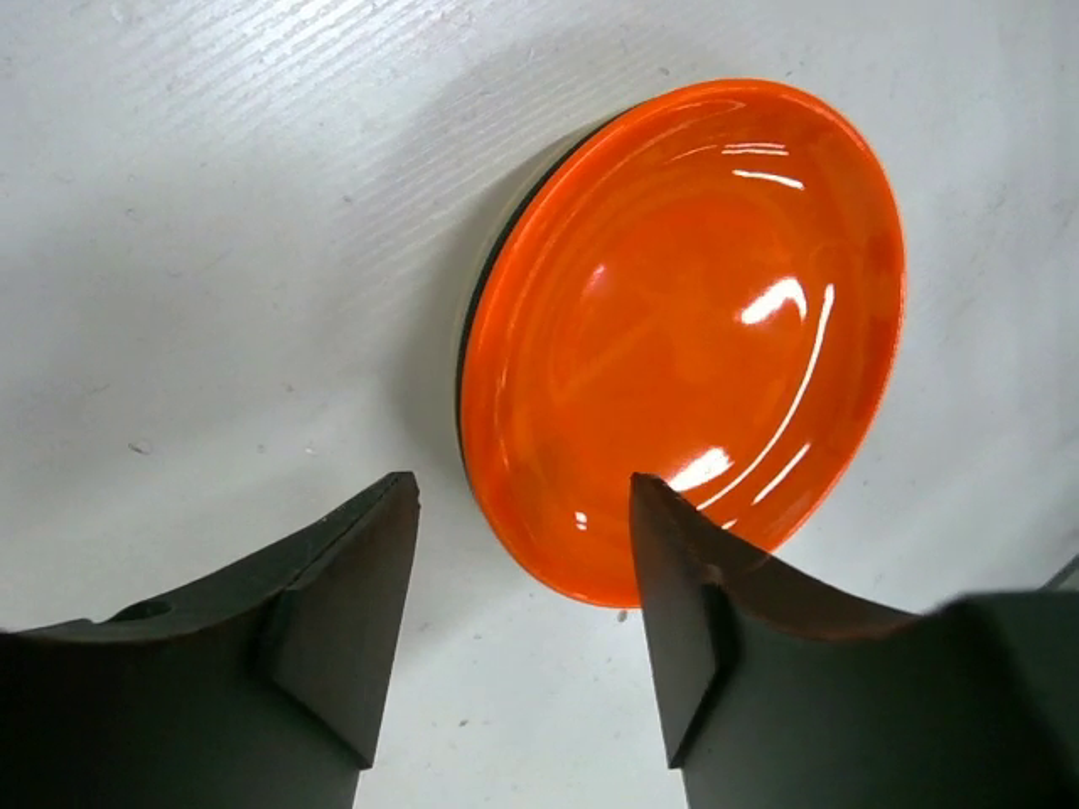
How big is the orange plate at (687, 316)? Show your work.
Actual size ≈ 14.4 cm
Edge pixels: (539, 579), (824, 105)
Apparent size = sqrt((824 - 539)^2 + (579 - 105)^2) = 553 px
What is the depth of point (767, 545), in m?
0.224
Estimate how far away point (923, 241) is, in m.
0.246
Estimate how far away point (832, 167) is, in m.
0.179
